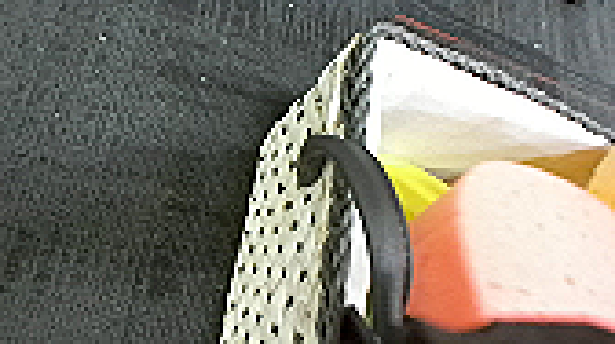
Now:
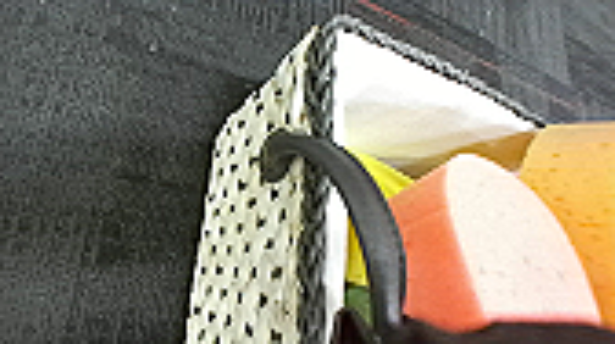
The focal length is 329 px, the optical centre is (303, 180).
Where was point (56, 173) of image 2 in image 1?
[111, 206]
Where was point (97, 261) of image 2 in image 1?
[147, 294]
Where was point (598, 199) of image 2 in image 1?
out of view
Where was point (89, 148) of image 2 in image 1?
[143, 180]
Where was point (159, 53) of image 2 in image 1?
[209, 83]
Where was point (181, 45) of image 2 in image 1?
[229, 75]
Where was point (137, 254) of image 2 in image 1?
[185, 287]
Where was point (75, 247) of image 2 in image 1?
[127, 279]
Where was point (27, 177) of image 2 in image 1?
[85, 210]
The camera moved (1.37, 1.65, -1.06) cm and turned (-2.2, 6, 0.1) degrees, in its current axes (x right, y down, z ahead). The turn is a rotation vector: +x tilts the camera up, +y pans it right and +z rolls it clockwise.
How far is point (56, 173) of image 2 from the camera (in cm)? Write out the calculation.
Same point in image 1: (111, 206)
Lens distortion: small
Without the rotation = (111, 206) rotated by (2.2, -6, -0.1) degrees = (62, 195)
Shift in y = 195 - 173 = 22 px
Pixels from centre = 195 - 180 = 15 px
Depth = (focal length * move down - pixels from centre * move ahead) / shift = (329 * 1.65 - 15 * (-1.06)) / 22 = (542.85 - (-15.9)) / 22 = 558.75 / 22 = 25.4 cm
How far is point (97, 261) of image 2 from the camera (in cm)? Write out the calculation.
Same point in image 1: (147, 294)
Lens distortion: small
Without the rotation = (147, 294) rotated by (2.2, -6, -0.1) degrees = (105, 286)
Shift in y = 286 - 261 = 25 px
Pixels from centre = 286 - 180 = 106 px
Depth = (focal length * move down - pixels from centre * move ahead) / shift = (329 * 1.65 - 106 * (-1.06)) / 25 = (542.85 - (-112.36)) / 25 = 655.21 / 25 = 26.2 cm
